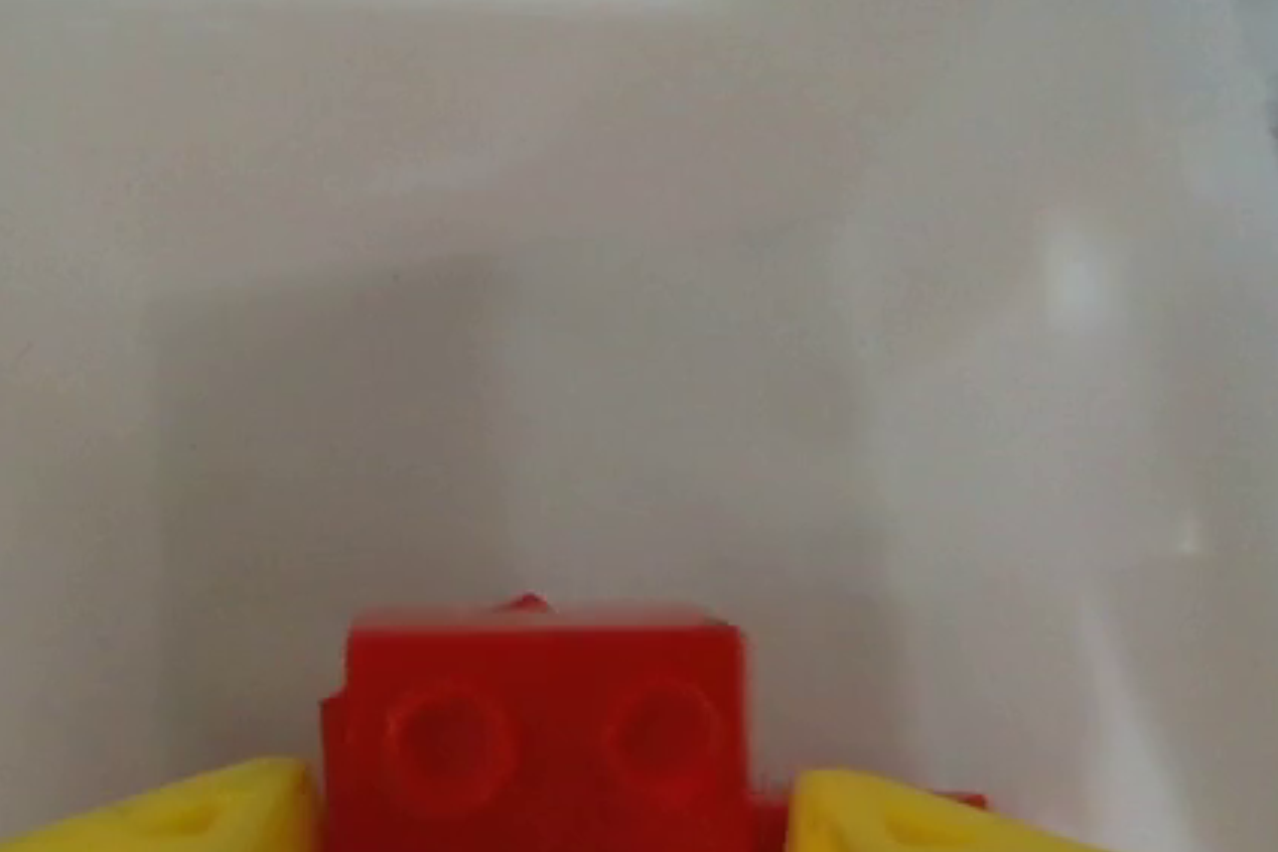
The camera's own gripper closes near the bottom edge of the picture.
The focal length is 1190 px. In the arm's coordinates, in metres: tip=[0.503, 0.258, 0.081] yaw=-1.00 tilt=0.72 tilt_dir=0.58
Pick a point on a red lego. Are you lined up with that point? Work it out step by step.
Red lego: pixel (539, 847)
Going straight down, the gripper lands at: (553, 828)
Error right in the image ≈ -0.001 m
Error up in the image ≈ -0.001 m
Image right, in the arm's axes = (cos(yaw), sin(yaw)) = (cos(-1.00), sin(-1.00)) = (0.540, -0.841)
Image up, in the arm's axes = (-sin(yaw), cos(yaw)) = (0.841, 0.540)
Move = error right · image right + error up · image up = -0.001 · (0.540, -0.841) + (-0.001) · (0.841, 0.540) = (-0.001, 0.000) m
Target = tip + move = (0.503, 0.258) + (-0.001, 0.000) = (0.502, 0.258) m
Length of the move = √((-0.001)² + 0.000²) = 0.001 m
Lined up (within 0.02 m)? 0.001 < 0.02, so yes
